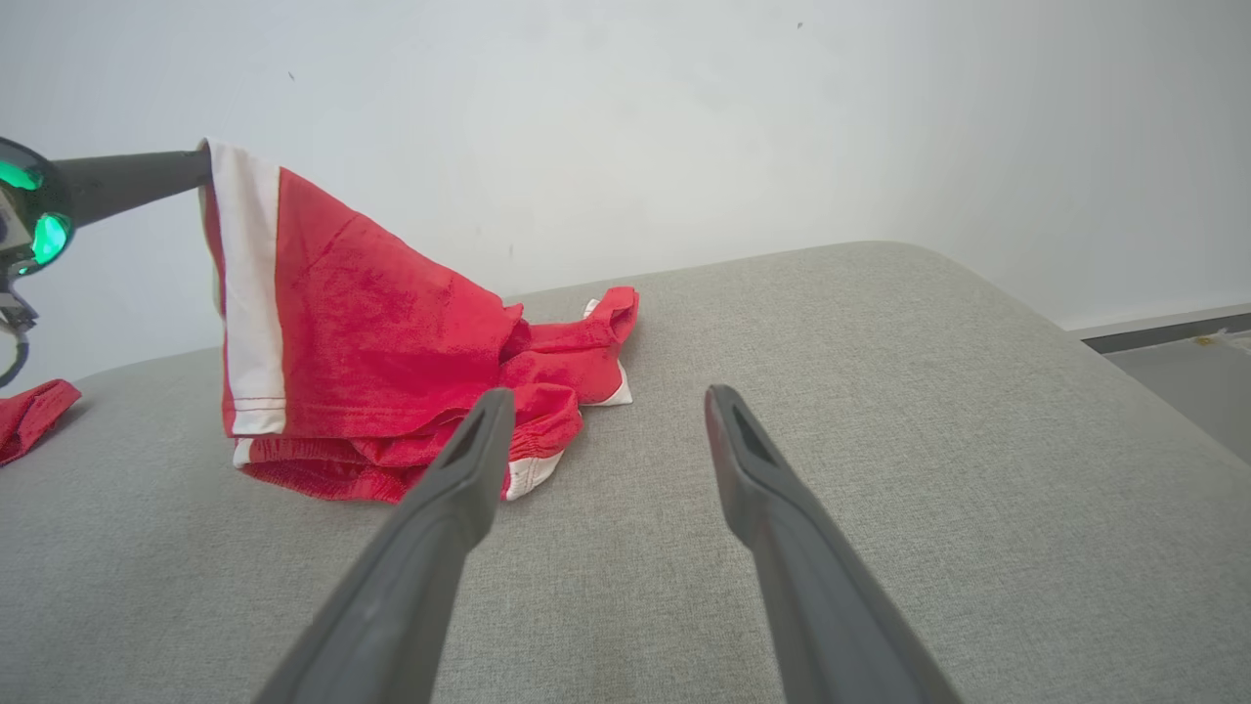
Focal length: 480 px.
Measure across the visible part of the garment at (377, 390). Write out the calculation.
Real size ≈ 14.8 cm
Opposite edges: (339, 498), (424, 258)
Size in the image = √((424 − 339)² + (498 − 258)²) = 255 px
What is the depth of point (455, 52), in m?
0.518
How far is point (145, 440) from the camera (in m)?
0.375
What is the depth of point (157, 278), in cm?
64.6
